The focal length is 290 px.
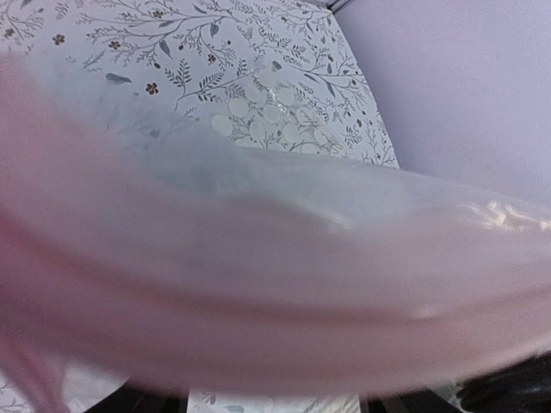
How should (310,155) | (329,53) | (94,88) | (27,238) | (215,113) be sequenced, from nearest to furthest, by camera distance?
(27,238) < (94,88) < (215,113) < (310,155) < (329,53)

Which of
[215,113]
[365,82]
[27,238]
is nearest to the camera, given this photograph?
[27,238]

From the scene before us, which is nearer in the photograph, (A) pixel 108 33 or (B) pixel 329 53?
(A) pixel 108 33

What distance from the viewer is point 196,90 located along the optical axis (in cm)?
35.3

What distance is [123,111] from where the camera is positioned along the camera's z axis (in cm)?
29.2

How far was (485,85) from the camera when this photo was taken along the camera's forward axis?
462 mm

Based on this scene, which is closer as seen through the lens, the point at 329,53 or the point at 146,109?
the point at 146,109

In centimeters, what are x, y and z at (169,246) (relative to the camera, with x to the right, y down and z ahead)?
(-11.3, 4.8, 30.5)

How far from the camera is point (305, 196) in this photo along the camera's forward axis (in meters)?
0.41

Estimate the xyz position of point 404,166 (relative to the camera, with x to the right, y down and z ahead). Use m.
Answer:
(0.319, -0.088, 0.659)

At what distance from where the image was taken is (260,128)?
402mm

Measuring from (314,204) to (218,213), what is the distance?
5.48 inches

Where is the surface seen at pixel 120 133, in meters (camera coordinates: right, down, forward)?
(-0.166, -0.075, 0.286)

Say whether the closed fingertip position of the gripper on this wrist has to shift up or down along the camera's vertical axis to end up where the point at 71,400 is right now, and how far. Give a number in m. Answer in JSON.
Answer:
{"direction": "down", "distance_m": 0.138}

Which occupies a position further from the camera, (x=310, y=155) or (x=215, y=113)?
(x=310, y=155)

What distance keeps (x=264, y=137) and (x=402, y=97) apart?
0.41 metres

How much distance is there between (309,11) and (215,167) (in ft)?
1.52

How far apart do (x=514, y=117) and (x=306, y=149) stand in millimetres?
442

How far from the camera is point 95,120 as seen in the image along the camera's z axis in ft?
0.89

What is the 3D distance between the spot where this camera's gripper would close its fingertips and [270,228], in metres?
0.28

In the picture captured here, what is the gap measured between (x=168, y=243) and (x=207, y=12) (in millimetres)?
356

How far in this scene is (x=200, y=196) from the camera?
0.34 meters

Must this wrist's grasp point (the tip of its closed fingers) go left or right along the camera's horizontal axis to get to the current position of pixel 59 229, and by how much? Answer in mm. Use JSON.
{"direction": "left", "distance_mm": 216}

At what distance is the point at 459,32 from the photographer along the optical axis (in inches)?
18.32

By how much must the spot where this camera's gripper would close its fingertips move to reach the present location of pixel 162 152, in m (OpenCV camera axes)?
(-0.125, -0.108, 0.220)

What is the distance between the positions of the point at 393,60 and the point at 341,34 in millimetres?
140

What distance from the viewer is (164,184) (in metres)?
0.31
